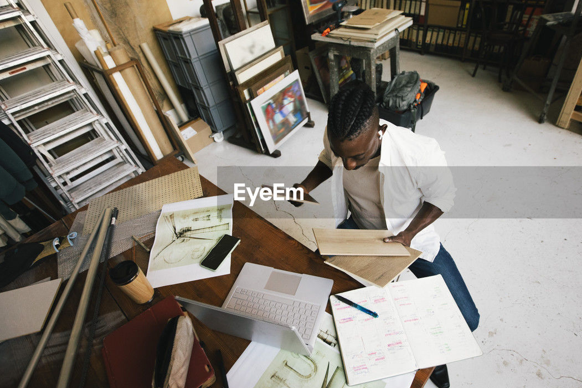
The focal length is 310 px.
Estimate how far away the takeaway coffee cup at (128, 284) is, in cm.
96.5
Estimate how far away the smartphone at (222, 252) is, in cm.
116.3
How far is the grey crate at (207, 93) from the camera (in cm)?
310.7
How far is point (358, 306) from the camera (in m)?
0.982
